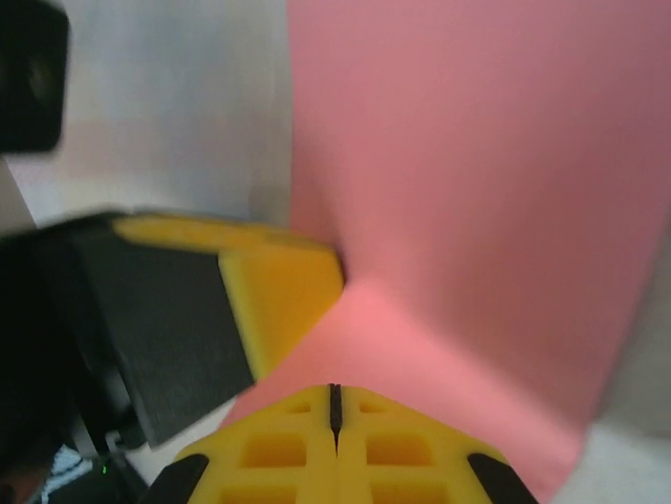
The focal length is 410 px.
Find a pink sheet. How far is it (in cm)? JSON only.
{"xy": [483, 142], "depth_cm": 8.9}
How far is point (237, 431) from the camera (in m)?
0.071
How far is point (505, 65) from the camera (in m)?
0.082
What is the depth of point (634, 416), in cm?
8.2
